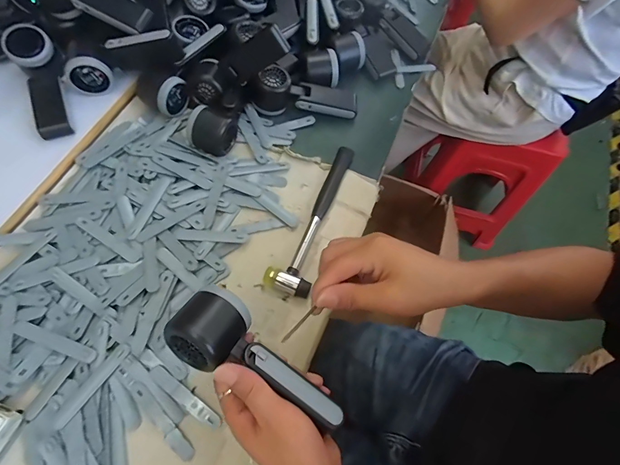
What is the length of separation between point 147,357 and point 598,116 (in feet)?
3.38

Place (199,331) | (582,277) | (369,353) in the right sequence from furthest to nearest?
(369,353) → (582,277) → (199,331)

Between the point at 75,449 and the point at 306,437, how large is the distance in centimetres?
24.6

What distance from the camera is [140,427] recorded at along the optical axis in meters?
0.36

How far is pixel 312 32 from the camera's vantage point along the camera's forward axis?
54.7 cm

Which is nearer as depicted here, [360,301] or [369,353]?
[360,301]

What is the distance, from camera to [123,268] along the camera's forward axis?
0.41 meters

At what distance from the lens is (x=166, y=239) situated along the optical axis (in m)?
0.43

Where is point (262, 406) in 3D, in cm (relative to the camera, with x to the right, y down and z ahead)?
(-3.8, 13.7, 26.7)

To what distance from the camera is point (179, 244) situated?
429 mm

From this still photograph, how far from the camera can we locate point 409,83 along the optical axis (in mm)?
589

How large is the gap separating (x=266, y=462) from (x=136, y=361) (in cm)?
19.6

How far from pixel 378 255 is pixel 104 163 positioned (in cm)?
40.0

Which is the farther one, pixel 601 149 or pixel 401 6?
pixel 601 149

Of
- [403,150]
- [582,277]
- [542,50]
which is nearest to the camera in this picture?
[582,277]

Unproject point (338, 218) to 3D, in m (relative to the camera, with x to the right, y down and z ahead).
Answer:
(0.040, -0.019, 0.476)

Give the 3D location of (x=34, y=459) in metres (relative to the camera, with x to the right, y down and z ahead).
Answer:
(-0.269, 0.222, 0.331)

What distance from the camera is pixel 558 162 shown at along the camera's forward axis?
2.898 ft

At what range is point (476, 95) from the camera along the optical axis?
798mm

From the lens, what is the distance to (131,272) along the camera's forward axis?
409mm

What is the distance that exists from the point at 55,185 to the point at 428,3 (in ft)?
2.42

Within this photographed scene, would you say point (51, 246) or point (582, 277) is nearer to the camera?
point (582, 277)

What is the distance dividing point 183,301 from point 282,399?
193 mm
